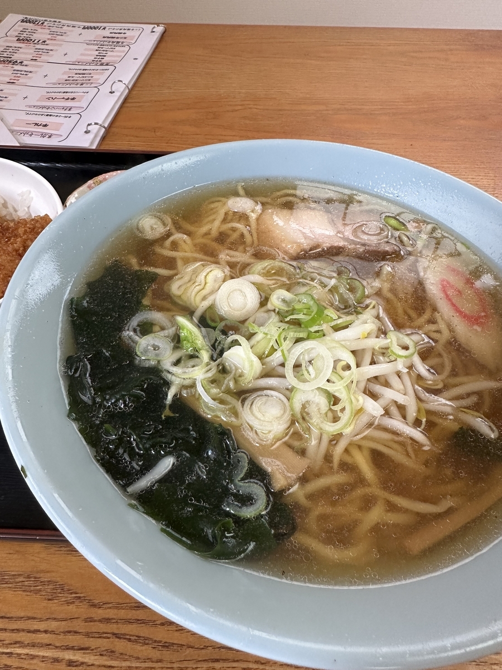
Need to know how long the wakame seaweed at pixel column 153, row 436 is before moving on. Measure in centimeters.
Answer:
10.0
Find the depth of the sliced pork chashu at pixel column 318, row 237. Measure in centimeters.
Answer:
24.4
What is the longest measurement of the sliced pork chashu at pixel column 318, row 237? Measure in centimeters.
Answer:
6.8
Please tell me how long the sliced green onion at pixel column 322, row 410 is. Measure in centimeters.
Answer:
2.3
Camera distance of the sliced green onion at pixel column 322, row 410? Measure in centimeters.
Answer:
18.1
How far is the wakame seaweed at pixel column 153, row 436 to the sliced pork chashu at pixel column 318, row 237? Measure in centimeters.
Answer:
12.3
